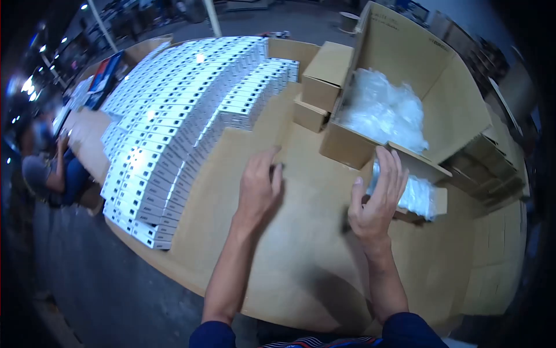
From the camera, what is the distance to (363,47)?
1.239 ft

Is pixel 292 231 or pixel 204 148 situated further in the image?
pixel 204 148

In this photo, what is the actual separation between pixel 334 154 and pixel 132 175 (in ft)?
1.686

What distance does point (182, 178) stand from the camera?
1.391 ft

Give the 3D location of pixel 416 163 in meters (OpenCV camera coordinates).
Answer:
(0.324, -0.024, 0.311)

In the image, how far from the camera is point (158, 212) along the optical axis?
1.153 feet

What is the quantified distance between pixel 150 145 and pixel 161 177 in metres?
0.078

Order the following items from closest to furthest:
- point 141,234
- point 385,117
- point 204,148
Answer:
1. point 141,234
2. point 385,117
3. point 204,148

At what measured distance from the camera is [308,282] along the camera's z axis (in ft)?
1.204

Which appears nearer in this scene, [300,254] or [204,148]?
[300,254]

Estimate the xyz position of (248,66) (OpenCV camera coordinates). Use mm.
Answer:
(-80, -342, 491)

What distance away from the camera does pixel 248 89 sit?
0.488 m

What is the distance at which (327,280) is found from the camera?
36.3 cm

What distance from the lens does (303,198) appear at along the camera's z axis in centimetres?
45.8

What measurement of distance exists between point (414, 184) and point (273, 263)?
413 mm

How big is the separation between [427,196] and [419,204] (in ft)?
0.132

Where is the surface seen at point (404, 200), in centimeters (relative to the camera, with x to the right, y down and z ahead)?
(31.7, 6.4, 34.7)

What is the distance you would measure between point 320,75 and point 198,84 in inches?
12.09

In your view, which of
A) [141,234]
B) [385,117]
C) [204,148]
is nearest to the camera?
[141,234]

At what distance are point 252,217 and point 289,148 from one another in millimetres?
246

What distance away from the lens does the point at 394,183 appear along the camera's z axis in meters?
0.236

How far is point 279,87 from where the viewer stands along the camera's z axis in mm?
561

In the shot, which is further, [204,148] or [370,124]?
[204,148]
